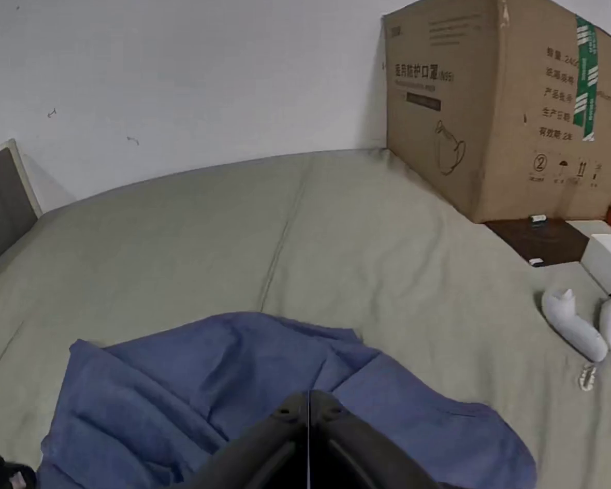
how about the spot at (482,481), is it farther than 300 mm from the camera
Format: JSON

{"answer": false}

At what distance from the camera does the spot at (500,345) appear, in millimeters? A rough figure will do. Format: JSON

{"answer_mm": 292}

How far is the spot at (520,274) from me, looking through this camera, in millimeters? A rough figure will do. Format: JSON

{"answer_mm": 396}

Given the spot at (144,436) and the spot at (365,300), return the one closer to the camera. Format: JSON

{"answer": "spot at (144,436)"}

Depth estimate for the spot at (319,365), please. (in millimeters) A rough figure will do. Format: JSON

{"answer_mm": 298}

